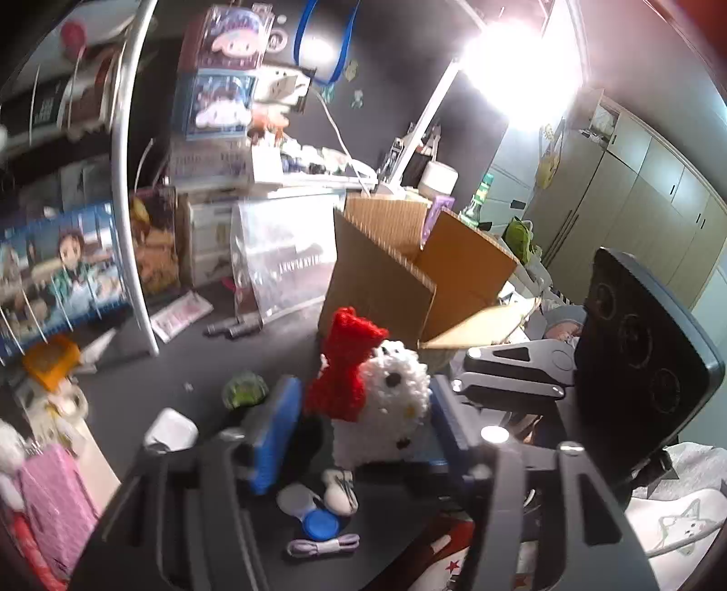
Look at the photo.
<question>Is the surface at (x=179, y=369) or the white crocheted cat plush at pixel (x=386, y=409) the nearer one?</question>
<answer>The white crocheted cat plush at pixel (x=386, y=409)</answer>
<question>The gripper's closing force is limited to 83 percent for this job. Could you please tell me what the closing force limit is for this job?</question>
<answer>83 percent</answer>
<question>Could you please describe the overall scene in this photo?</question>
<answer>A gripper with blue pads is holding a white crocheted plush with a red bow above a dark, cluttered desk. Around it are a cardboard box, a clear plastic bag, small accessories and character-themed items. A bright lamp shines overhead, and pale cabinets stand in the background on the right.</answer>
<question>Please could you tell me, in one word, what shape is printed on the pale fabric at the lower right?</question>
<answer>Star</answer>
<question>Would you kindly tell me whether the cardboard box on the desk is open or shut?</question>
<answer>It is open.</answer>
